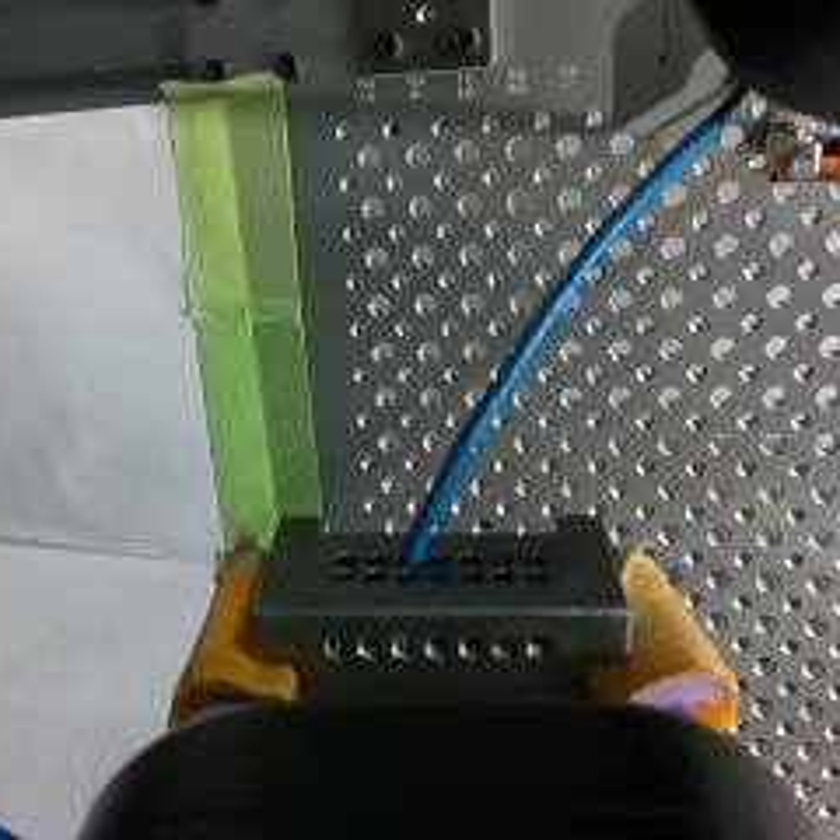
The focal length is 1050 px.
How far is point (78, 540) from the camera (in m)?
0.513
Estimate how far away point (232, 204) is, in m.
0.441
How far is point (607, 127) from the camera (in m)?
0.403
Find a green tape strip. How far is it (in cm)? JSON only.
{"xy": [229, 117], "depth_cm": 43.1}
